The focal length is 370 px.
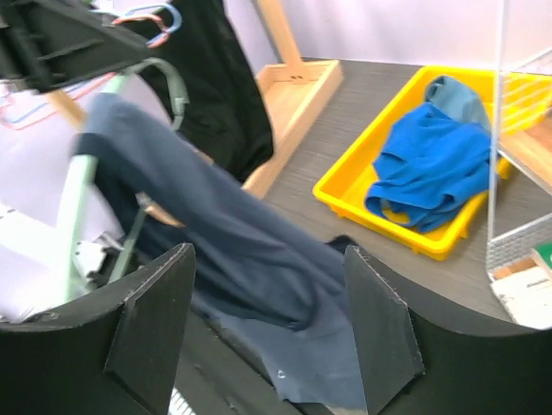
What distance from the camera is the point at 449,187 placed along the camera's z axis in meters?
0.510

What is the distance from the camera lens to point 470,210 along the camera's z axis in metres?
0.505

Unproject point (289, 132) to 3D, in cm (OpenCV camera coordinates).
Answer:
(3.0, -16.4, 81.7)

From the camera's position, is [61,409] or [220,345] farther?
[220,345]

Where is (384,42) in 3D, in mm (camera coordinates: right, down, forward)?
(259, -394, 882)

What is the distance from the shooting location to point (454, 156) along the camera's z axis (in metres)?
0.522

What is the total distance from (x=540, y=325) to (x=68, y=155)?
90.4cm

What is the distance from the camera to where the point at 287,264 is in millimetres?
341

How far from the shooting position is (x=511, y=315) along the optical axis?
0.443m

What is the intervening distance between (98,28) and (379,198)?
1.447ft

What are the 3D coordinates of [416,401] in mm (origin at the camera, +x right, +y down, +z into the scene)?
(29, 39, 75)

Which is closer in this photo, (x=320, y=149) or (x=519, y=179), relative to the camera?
(x=519, y=179)

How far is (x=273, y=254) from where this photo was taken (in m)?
0.334

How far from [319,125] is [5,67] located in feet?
2.190

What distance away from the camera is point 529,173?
30.4 centimetres

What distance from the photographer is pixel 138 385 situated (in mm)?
91

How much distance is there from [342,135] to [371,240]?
288 mm

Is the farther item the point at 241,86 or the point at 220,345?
the point at 241,86

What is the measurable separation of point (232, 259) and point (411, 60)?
0.762 meters

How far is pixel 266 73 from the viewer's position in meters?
1.034

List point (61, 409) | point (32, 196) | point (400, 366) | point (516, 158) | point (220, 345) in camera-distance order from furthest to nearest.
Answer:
point (32, 196) > point (220, 345) > point (516, 158) > point (400, 366) > point (61, 409)

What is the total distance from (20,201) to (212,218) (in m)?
0.702

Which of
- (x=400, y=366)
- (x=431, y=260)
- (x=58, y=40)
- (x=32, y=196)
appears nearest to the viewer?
(x=400, y=366)
